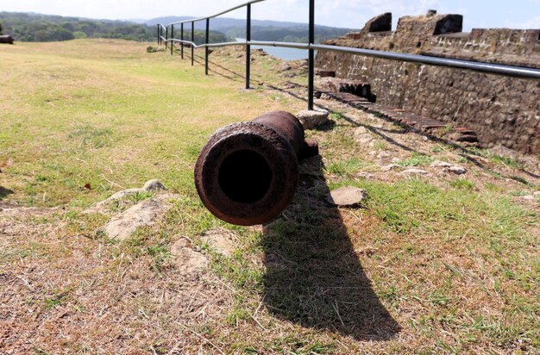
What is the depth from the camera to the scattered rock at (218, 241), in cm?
235.9
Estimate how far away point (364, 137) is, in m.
4.254
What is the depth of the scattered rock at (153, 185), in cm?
301.0
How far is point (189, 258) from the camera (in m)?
2.201
